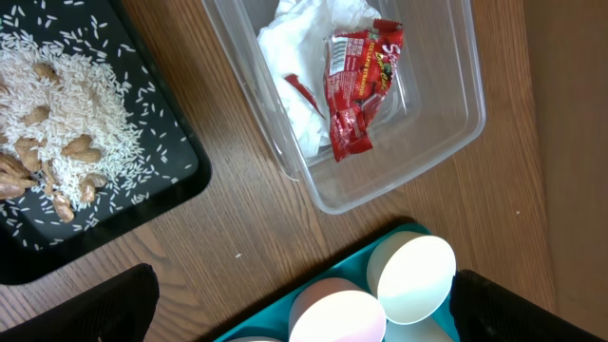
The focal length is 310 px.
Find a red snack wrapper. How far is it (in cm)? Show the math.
Pixel: (364, 51)
Edge pixels: (353, 153), (366, 30)
Apparent size = √((366 - 353)² + (153 - 30)²) = 124 px
Actual size ≈ 11.8 cm
Depth = focal length × actual size / apparent size = 310 × 11.8 / 124 = 29.5 cm
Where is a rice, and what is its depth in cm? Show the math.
Pixel: (89, 113)
Edge pixels: (71, 55), (71, 201)
Apparent size = 201 - 55 = 146 px
Actual size ≈ 12.3 cm
Depth = focal length × actual size / apparent size = 310 × 12.3 / 146 = 26.1 cm
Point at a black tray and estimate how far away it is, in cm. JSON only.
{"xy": [58, 243], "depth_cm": 27.6}
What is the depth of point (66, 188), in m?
0.263
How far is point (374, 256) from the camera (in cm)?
38.3
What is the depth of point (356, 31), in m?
0.261
